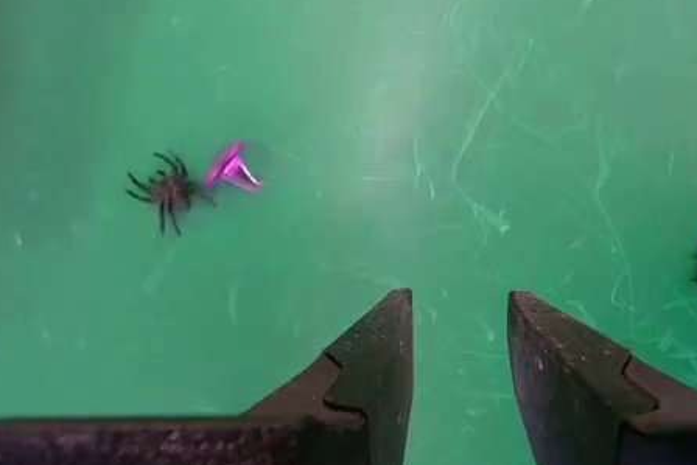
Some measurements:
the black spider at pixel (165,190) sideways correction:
Left 11.7 cm.
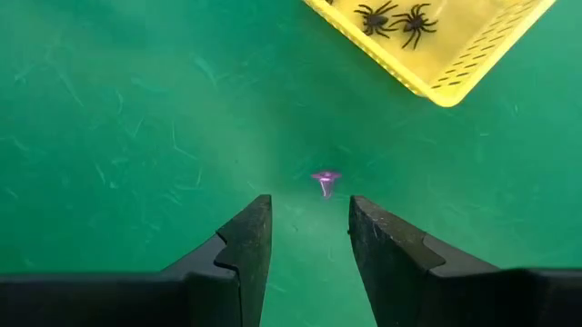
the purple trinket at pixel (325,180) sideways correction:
Right 1.6 cm.
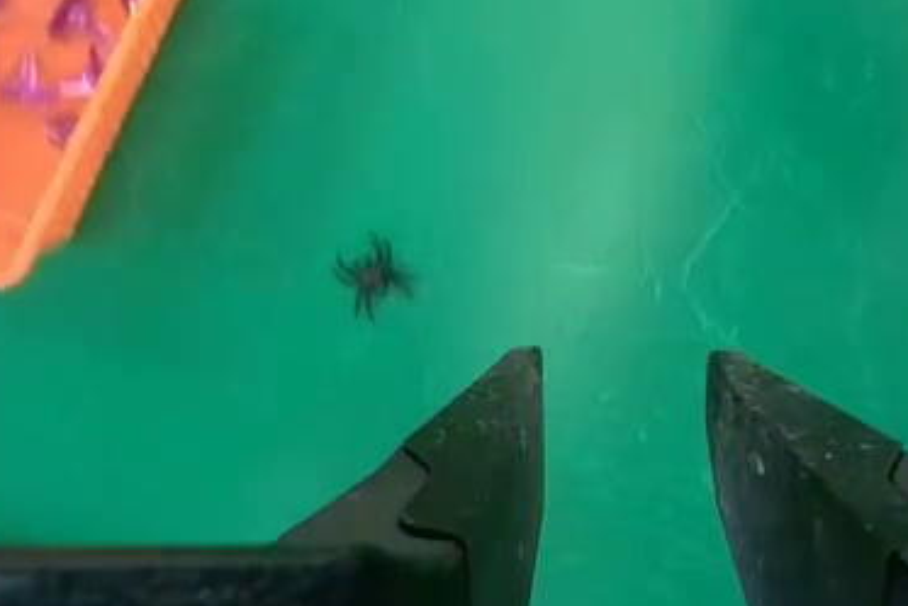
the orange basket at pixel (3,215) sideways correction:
Left 21.6 cm.
